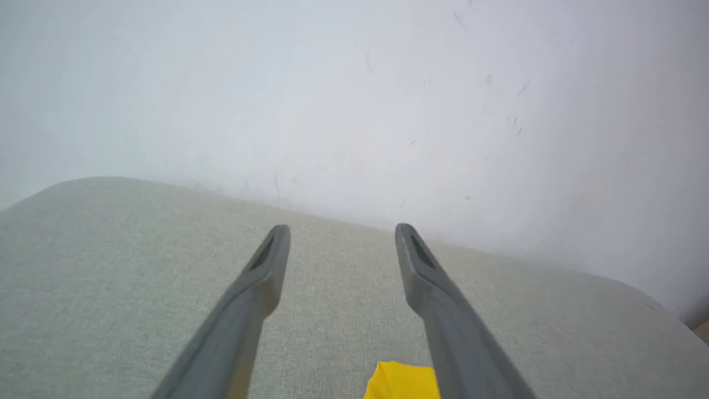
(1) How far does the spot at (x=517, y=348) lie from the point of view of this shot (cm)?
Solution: 27.8 cm
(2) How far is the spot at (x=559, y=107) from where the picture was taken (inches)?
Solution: 18.5 in
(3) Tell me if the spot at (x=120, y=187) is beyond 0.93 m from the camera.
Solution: no
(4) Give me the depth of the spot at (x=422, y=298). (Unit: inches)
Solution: 3.0 in
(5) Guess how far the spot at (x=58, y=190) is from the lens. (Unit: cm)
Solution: 35.5 cm
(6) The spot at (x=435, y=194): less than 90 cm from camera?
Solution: yes
